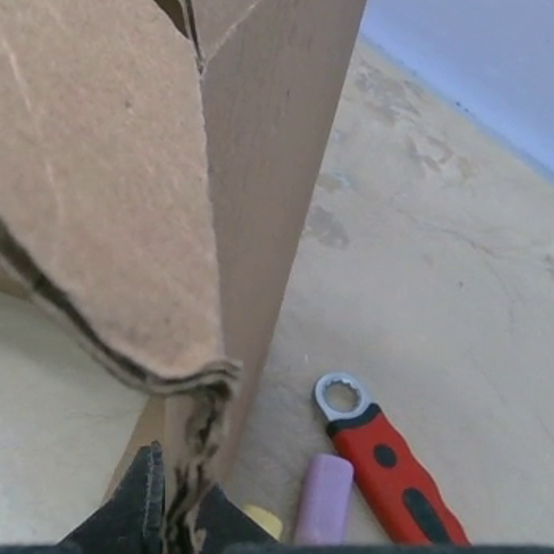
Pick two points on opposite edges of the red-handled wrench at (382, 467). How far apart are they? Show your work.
Physical size: about 3.4 cm
Endpoints: (357, 483), (410, 451)
Apparent size = sqrt((410 - 357)^2 + (483 - 451)^2) = 62 px
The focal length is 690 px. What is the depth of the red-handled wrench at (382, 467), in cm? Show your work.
Depth = focal length * physical size / apparent size = 690 * 3.4 / 62 = 37.8 cm
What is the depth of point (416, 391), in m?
0.407
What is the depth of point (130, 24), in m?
0.071
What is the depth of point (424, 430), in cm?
39.3
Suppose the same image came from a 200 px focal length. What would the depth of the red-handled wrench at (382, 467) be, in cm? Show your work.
Depth = focal length * physical size / apparent size = 200 * 3.4 / 62 = 11.0 cm
